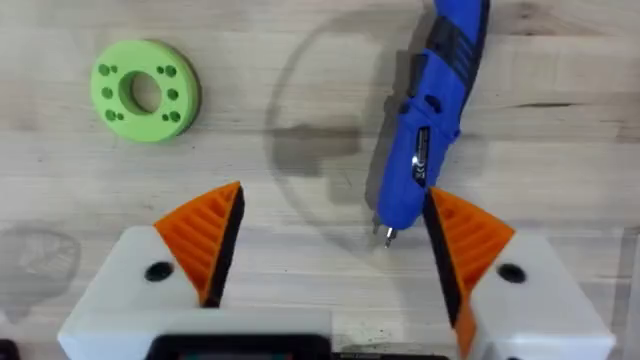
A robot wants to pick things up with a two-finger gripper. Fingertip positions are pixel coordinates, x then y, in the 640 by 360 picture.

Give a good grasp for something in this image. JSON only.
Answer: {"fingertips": [[133, 28], [148, 87]]}

